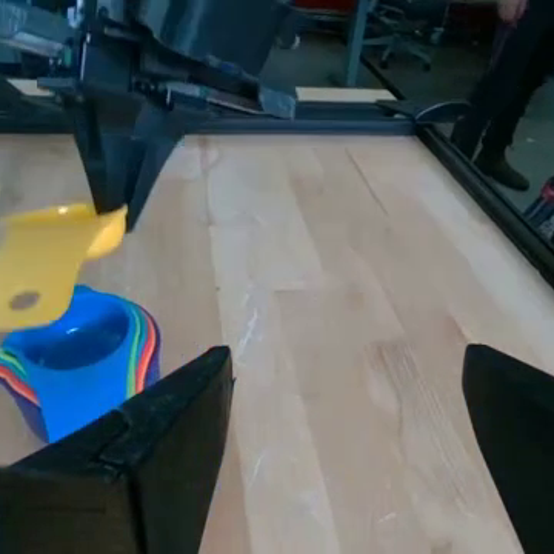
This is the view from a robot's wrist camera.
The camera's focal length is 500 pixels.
The lateral shift required before the jaws line up with the yellow cup is 12.9 cm to the left.
To be level with the yellow cup, the gripper must still advance 11.5 cm.
